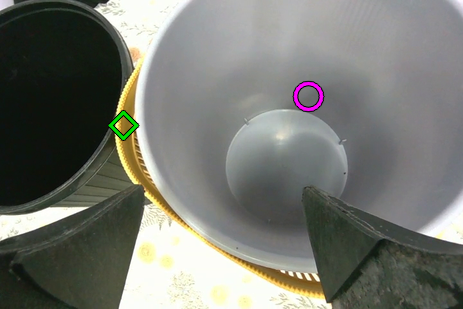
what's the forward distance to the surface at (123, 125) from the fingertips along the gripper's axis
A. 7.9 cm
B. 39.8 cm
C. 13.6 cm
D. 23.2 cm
A
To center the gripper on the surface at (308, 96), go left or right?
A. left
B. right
B
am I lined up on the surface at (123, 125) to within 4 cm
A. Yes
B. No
B
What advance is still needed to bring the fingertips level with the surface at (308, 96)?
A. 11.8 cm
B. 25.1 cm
B
